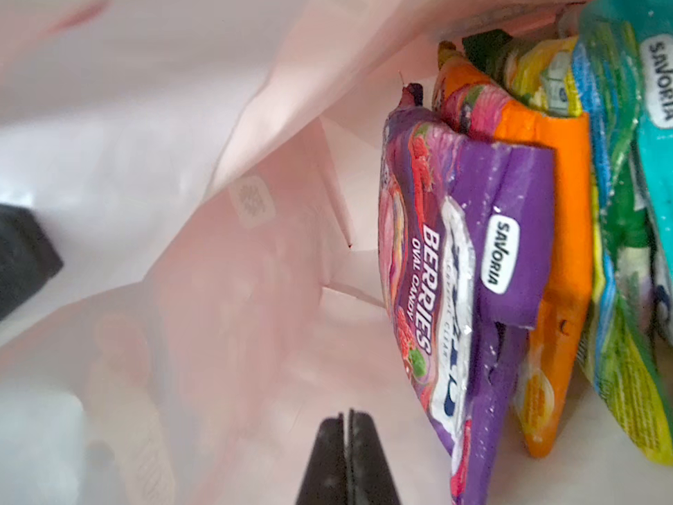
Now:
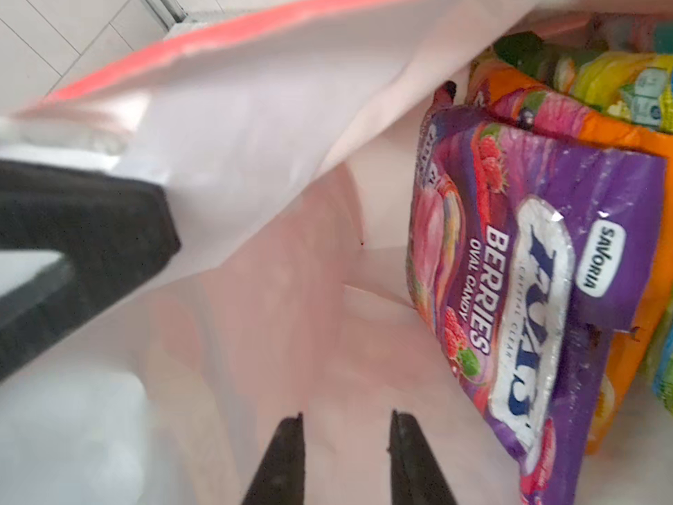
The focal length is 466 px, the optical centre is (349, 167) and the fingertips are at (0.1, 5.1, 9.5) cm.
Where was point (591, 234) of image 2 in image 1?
[489, 229]
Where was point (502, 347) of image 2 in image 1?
[440, 346]
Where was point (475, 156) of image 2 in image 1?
[411, 156]
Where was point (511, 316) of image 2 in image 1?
[444, 316]
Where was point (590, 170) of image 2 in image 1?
[485, 165]
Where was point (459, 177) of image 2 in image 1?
[402, 177]
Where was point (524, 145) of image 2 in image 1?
[441, 143]
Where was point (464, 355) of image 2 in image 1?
[413, 355]
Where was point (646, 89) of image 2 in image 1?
[556, 72]
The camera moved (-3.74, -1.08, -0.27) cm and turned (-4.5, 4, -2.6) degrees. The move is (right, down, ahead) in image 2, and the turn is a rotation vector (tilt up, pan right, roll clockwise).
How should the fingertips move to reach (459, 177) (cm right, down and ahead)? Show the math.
Same point in image 1: (402, 177)
Lens distortion: small
Corrected for the turn = (402, 177) rotated by (4.5, -4, 2.6) degrees = (370, 142)
Disparity in x = 370 − 459 = -89 px
Pixels from centre = 370 − 349 = 21 px
Depth = (focal length × move right − pixels from centre × move ahead) ÷ disparity = (466 × (-3.74) − 21 × (-0.27)) ÷ (-89) = (-1742.84 − (-5.67)) ÷ (-89) = -1737.17 ÷ (-89) = 19.5 cm
Right of the camera = (x − centre x) × depth ÷ focal length = (459 − 349) × 19.5 ÷ 466 = 4.6 cm
Down from the camera = (y − centre y) × depth ÷ focal length = (177 − 167) × 19.5 ÷ 466 = 0.4 cm
From the fingertips = (right, down, depth) − fingertips = (4.6, 0.4, 19.5) − (0.1, 5.1, 9.5) = (4.5, -4.7, 10.0) cm
If I closed now, would that point be between the fingertips? no
